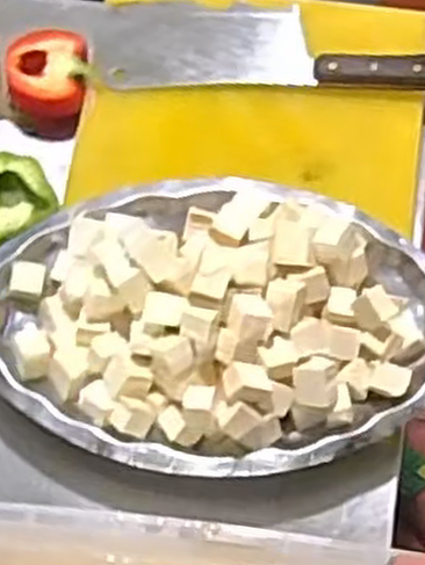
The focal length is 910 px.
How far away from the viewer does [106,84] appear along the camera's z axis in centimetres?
84.0

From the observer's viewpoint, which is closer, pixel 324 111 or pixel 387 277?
pixel 387 277

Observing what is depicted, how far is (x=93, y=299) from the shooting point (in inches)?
27.67

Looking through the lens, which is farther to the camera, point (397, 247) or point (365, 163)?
point (365, 163)

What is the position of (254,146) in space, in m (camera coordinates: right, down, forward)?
(0.038, -0.116, 0.808)

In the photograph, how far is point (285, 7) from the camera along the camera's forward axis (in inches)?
34.06

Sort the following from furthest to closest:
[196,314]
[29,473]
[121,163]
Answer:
[121,163] → [29,473] → [196,314]

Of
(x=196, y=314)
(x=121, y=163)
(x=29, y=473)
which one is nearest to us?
(x=196, y=314)

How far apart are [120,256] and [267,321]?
118 millimetres

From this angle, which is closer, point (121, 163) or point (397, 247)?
point (397, 247)

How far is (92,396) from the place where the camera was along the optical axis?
2.232ft

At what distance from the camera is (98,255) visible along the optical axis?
70.0 cm

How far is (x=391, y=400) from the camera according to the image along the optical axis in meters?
0.680

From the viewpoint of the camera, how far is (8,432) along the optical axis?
728 millimetres

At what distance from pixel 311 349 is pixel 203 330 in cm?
8.5

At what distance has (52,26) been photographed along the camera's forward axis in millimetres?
860

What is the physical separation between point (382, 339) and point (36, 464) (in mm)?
288

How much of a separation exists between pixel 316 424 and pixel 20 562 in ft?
0.766

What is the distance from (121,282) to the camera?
668 millimetres

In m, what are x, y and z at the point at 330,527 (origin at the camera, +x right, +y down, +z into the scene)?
(0.091, 0.189, 0.685)

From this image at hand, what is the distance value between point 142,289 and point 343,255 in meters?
0.151

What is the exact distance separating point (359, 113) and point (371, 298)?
0.734 feet

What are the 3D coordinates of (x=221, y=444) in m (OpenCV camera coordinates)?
(0.006, 0.121, 0.671)
